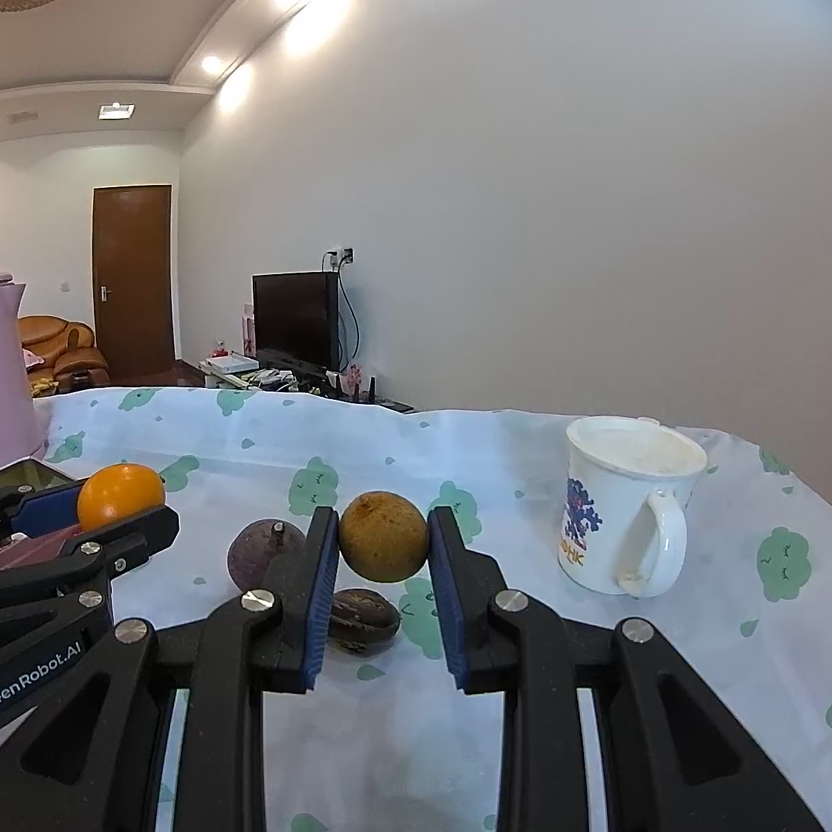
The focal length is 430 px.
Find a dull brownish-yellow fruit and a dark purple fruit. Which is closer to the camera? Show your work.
Dull brownish-yellow fruit: at (383, 531), depth ≈ 10.8 cm
Dark purple fruit: at (261, 540), depth ≈ 22.4 cm
Depths: 10.8 < 22.4
Answer: dull brownish-yellow fruit
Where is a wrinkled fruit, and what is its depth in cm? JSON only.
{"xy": [364, 621], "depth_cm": 19.1}
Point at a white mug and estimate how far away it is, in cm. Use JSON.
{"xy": [633, 475], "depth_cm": 19.8}
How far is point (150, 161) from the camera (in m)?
3.435
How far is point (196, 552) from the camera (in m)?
0.271
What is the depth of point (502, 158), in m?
1.169
